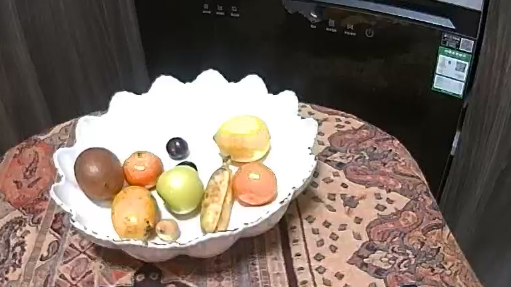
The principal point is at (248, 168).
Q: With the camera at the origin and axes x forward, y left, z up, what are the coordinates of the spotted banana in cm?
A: (40.3, 3.7, -1.9)
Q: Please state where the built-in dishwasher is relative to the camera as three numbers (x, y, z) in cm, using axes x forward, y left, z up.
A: (56.9, -7.1, 21.1)
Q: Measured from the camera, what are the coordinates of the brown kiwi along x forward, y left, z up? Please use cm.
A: (40.4, 16.2, 0.6)
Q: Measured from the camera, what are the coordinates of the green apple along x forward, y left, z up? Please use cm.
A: (39.5, 7.3, -1.0)
